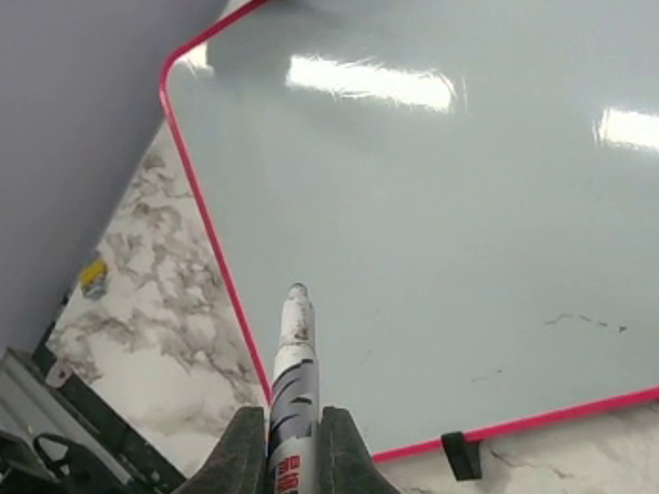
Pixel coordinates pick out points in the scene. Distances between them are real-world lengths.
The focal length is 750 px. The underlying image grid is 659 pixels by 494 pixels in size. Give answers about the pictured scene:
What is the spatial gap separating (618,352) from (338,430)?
0.309 meters

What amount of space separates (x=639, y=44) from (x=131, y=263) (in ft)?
1.744

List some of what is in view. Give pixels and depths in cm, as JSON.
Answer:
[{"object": "marker", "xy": [291, 415], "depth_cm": 13.6}]

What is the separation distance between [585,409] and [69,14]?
24.95 inches

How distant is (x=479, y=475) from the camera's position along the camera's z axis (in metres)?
0.440

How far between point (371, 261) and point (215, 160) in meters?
0.128

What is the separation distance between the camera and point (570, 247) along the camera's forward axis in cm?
39.8

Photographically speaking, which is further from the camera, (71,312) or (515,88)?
(71,312)

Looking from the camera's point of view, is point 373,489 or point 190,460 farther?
point 190,460

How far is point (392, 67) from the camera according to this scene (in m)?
0.436

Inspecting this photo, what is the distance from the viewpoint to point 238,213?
49.8cm

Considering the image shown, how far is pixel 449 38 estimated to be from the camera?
41.9 cm

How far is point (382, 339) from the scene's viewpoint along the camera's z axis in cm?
45.8

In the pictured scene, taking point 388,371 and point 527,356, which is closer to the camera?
point 527,356

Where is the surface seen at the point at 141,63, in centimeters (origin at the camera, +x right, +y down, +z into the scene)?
(-20.5, -19.8, 83.7)

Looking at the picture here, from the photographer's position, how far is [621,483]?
1.324 ft

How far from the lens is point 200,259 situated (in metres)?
0.694

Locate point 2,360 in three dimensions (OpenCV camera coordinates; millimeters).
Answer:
(-368, 128, 828)
